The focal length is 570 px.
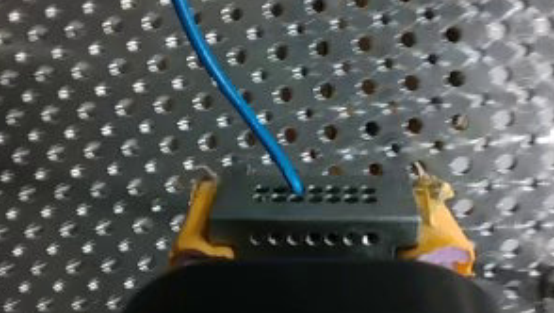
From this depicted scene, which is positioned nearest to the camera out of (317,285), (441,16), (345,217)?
(317,285)

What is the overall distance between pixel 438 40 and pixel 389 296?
20.7 cm

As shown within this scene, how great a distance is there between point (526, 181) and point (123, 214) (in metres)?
0.20

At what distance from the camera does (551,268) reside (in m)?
0.26

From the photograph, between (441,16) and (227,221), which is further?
(441,16)

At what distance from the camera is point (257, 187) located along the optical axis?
12.4 cm

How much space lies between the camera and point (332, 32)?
270mm

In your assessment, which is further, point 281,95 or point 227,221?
point 281,95

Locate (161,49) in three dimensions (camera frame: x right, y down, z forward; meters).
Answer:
(-0.057, -0.052, 0.286)

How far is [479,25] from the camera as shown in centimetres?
25.8

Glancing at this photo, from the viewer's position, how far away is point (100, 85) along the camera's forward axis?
29.4 centimetres

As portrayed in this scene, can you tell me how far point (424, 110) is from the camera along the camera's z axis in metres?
0.27

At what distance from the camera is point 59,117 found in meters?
0.30

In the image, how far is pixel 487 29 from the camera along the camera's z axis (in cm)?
25.8

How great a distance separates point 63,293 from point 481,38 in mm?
249

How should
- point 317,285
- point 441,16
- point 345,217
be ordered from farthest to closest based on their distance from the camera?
1. point 441,16
2. point 345,217
3. point 317,285

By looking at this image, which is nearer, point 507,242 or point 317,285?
point 317,285

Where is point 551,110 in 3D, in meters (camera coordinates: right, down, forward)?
(0.128, -0.022, 0.258)

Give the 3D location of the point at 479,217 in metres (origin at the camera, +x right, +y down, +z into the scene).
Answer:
(0.099, 0.030, 0.270)

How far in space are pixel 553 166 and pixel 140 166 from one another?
0.20m

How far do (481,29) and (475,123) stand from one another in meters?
0.04

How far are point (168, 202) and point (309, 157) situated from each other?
76mm

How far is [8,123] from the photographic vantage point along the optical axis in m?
0.30
